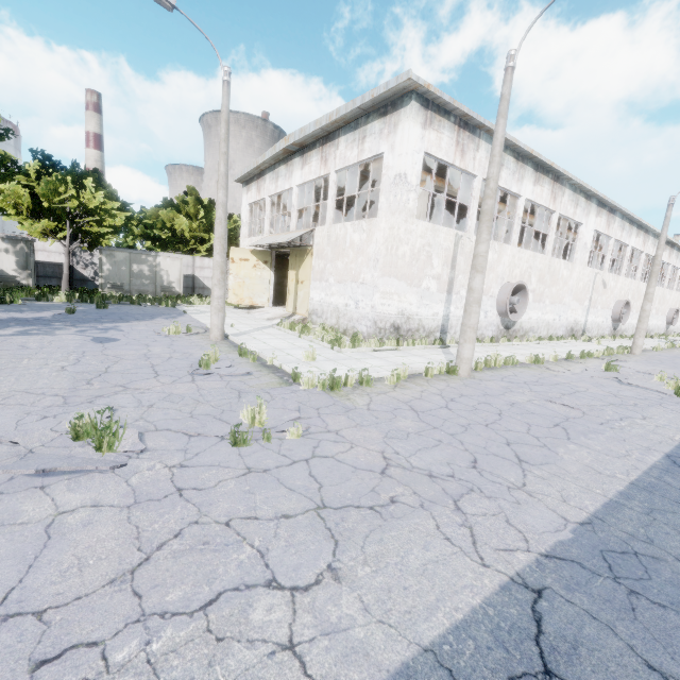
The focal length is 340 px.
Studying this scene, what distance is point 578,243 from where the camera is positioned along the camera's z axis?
23234 millimetres

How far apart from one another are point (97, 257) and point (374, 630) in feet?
106

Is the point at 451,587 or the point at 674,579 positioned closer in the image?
the point at 451,587

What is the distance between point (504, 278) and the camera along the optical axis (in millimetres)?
18688

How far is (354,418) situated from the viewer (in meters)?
6.28

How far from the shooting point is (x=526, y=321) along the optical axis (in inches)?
825

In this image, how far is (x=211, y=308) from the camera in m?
12.1

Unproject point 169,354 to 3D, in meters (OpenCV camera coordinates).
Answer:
(-4.85, 0.41, 9.66)

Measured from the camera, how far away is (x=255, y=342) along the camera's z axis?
41.4ft

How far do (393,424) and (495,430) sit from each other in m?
1.93

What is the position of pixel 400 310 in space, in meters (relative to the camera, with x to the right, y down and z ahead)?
(2.57, -1.25, 14.55)

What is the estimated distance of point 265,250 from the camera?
23.3 meters

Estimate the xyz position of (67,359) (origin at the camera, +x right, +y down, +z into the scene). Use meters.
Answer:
(-6.58, 0.47, 8.21)

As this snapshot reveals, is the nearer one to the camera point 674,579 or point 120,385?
point 674,579

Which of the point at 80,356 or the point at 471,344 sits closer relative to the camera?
the point at 80,356

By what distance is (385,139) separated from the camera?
14.1 meters

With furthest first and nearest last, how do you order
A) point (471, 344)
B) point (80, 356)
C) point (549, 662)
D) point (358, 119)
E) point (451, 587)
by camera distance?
point (358, 119), point (471, 344), point (80, 356), point (451, 587), point (549, 662)

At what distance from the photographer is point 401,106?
1332cm

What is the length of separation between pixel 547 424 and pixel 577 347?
17280mm

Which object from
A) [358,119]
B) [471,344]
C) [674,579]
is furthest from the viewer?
[358,119]

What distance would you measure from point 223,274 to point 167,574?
417 inches

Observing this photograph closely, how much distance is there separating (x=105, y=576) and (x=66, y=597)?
0.24 m

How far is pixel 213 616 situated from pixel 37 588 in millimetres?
1323
